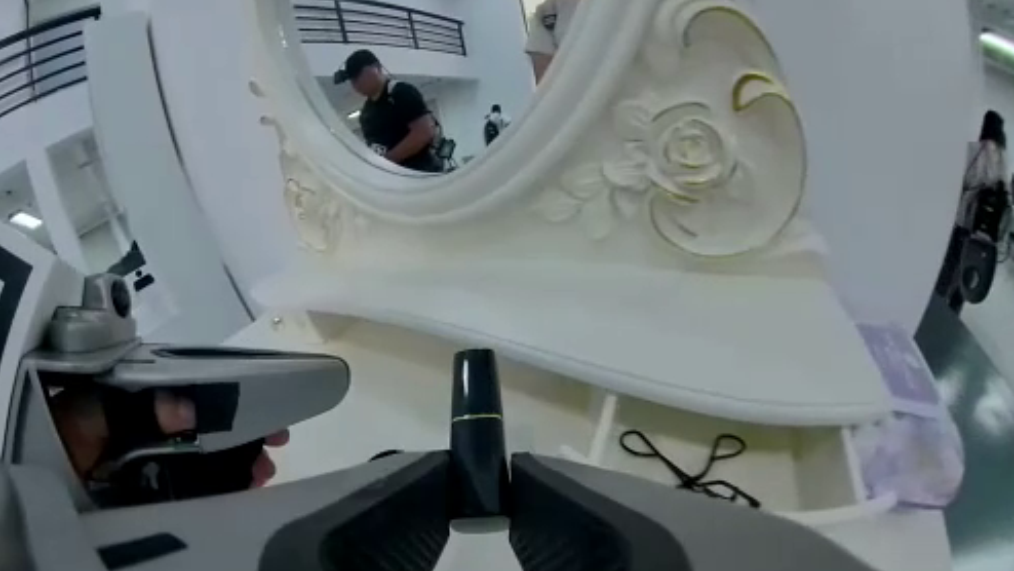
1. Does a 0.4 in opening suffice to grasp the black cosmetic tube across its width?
no
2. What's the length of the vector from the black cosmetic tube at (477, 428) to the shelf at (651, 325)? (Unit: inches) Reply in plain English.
A straight line from the black cosmetic tube to the shelf would be 5.3 in long.
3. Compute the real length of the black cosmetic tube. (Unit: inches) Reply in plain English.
The maximum extent of the black cosmetic tube is roughly 2.6 in.
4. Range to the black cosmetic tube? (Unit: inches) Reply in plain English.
The range from the camera to the black cosmetic tube is 4.5 in.
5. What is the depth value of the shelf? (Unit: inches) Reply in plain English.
The shelf sits 7.2 in from the camera.
